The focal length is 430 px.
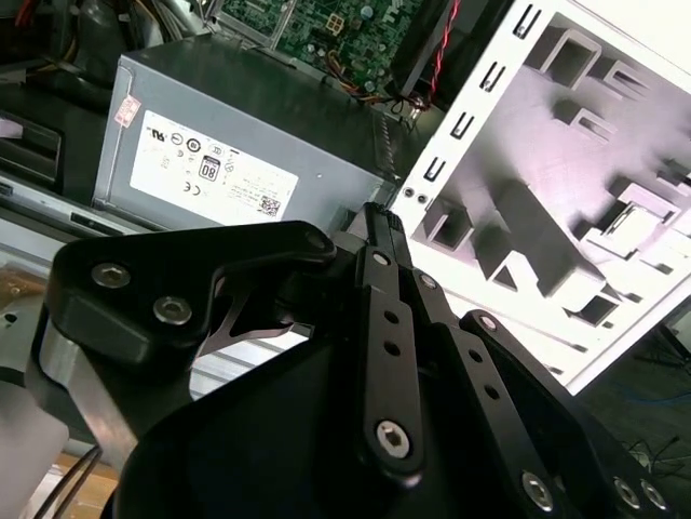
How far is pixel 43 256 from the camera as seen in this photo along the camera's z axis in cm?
43.8

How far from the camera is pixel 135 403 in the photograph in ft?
0.225

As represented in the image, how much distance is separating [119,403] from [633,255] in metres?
0.444

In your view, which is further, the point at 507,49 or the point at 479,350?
the point at 507,49

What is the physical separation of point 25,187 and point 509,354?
0.767 ft

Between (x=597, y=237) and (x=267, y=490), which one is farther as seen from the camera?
(x=597, y=237)

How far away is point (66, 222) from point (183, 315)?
7.44 inches

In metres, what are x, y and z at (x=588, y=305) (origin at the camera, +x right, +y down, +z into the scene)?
(0.239, 0.047, 0.414)

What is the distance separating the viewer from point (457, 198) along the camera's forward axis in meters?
0.382

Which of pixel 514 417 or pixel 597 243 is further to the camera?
pixel 597 243

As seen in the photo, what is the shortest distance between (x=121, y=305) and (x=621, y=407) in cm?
213.4

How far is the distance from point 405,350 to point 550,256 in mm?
231

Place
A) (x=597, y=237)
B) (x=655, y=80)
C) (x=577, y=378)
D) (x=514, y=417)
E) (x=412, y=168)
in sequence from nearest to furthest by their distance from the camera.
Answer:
(x=514, y=417), (x=412, y=168), (x=655, y=80), (x=597, y=237), (x=577, y=378)

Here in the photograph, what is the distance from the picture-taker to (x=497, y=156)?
14.17 inches

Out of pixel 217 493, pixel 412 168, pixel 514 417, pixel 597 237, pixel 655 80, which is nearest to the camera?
pixel 217 493

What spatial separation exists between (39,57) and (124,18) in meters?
0.072

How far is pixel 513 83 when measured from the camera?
329mm

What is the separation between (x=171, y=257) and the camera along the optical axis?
0.086 meters

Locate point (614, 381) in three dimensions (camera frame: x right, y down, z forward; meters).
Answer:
(1.061, 0.487, 1.660)

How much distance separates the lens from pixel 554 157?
35.7 centimetres

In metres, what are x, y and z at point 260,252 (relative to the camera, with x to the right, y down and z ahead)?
(-0.020, -0.001, 0.101)

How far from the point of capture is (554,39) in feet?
0.936

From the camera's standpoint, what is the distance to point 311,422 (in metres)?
0.070
